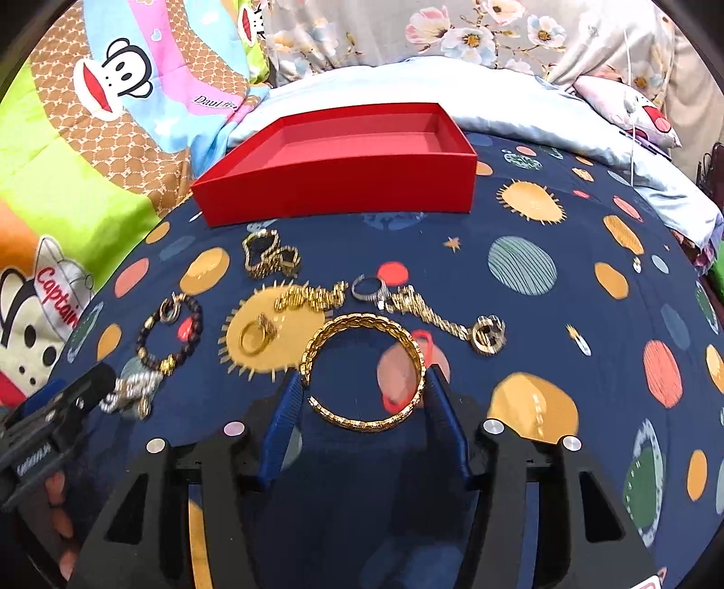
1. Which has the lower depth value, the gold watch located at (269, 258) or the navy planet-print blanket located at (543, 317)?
navy planet-print blanket
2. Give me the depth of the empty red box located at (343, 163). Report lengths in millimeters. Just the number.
179
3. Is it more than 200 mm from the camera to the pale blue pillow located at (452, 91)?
Yes.
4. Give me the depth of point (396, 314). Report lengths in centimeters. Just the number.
15.2
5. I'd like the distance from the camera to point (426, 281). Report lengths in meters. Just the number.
0.164
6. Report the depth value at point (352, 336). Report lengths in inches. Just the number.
5.8
